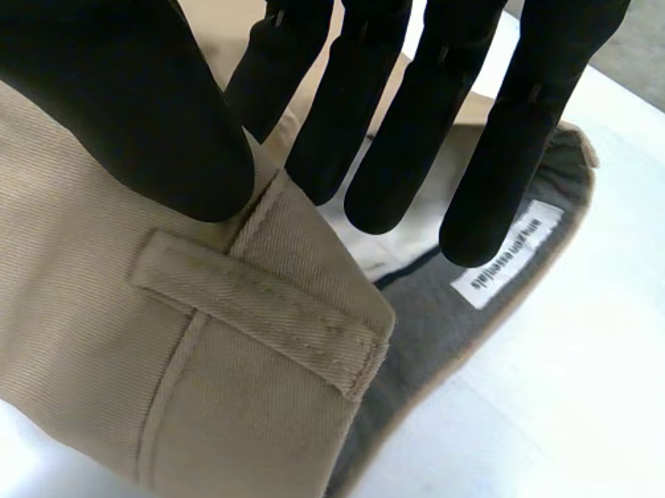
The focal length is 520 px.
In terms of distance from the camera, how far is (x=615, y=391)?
0.827ft

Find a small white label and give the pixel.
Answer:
(503, 260)

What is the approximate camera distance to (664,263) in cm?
34.0

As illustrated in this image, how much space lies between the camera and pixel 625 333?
28.2 centimetres

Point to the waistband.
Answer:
(265, 403)

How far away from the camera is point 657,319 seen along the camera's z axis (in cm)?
29.9

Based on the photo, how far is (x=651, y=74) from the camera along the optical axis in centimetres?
59.8

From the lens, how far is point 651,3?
57.1 centimetres

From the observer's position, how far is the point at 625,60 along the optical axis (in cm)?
60.6

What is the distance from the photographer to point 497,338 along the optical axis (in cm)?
24.5
